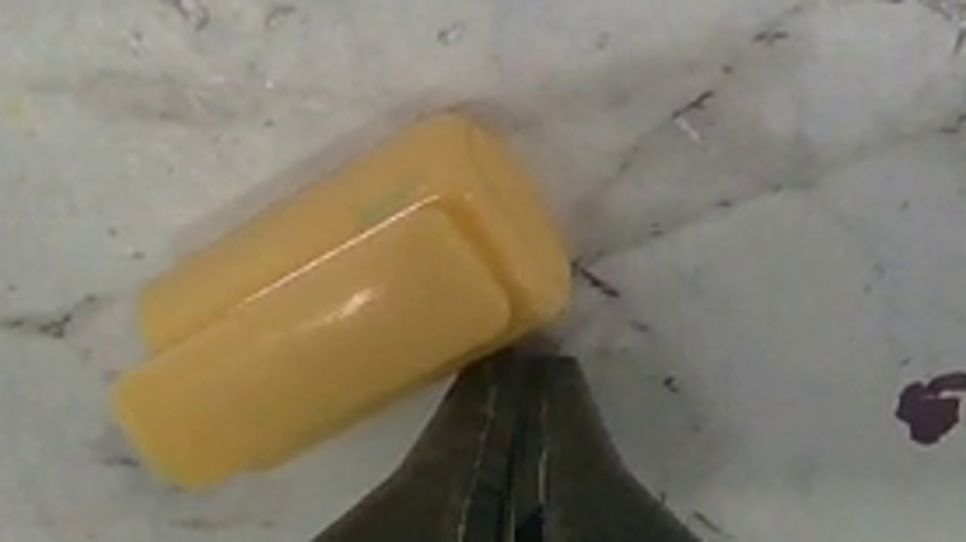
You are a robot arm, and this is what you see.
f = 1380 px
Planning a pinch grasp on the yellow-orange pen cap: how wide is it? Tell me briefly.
About 0.022 metres.

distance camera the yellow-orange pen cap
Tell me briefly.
Somewhere near 0.129 metres.

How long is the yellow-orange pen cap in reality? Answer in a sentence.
It's about 0.047 metres long.

